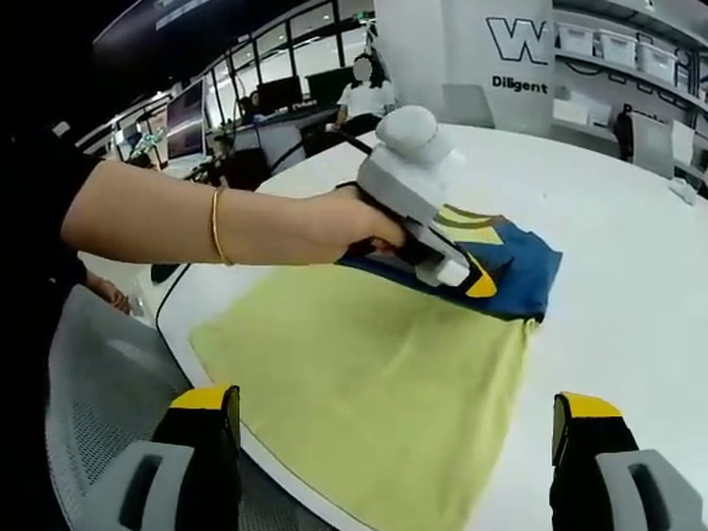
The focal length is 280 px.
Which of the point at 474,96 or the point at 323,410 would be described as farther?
the point at 474,96

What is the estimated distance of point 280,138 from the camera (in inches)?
84.01

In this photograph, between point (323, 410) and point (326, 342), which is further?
point (326, 342)

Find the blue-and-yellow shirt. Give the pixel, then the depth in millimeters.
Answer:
(388, 372), 239 millimeters

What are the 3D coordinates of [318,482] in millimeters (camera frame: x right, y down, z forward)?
(-35, 172, 169)

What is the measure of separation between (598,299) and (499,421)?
205mm

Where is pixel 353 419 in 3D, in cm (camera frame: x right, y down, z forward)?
(-0.4, 13.2, 21.0)

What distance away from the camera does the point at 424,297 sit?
302mm

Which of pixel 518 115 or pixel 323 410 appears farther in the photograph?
pixel 518 115

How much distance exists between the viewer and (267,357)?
27.9cm

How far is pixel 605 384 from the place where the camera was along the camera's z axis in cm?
15.8

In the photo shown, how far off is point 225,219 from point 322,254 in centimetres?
7.9

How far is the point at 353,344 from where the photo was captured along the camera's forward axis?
273mm

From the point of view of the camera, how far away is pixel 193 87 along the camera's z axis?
0.56 metres

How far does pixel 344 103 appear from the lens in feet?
6.51

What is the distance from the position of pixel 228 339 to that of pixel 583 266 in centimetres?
47.8

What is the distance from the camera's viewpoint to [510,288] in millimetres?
274

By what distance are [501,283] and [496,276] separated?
0.42 inches
